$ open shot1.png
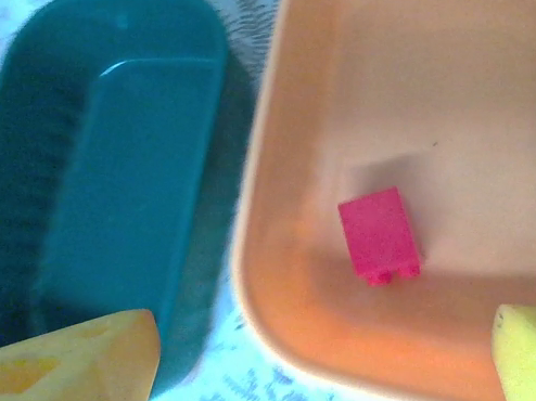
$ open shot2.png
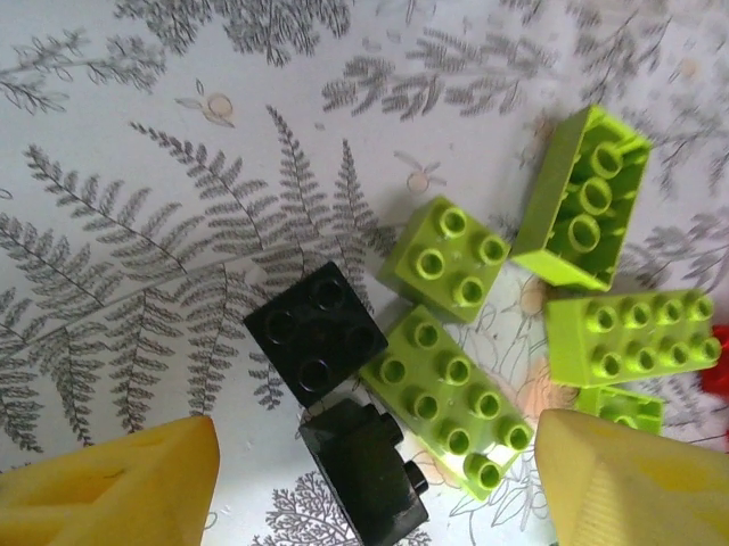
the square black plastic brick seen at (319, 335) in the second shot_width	3.1 centimetres
